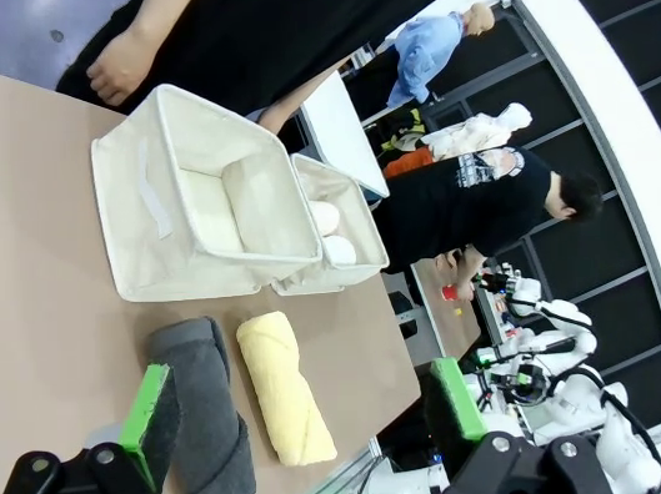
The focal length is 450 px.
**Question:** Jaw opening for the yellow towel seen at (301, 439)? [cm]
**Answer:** approx. 7.0 cm

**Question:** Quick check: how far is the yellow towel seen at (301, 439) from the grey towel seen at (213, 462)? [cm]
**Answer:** approx. 17.5 cm

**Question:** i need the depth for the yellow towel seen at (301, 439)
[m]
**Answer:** approx. 0.563 m

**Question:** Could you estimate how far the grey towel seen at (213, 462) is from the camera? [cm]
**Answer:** approx. 41.7 cm

